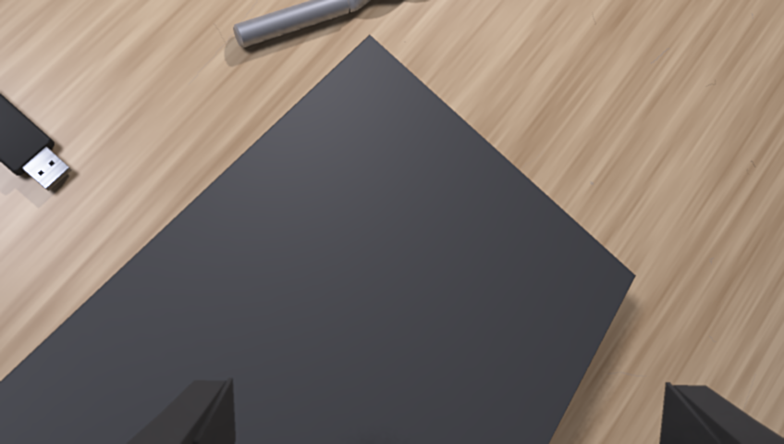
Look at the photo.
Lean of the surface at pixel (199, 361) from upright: 76 degrees
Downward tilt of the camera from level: 74 degrees
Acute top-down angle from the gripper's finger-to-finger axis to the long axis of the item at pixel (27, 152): 41 degrees
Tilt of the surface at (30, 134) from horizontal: 0 degrees
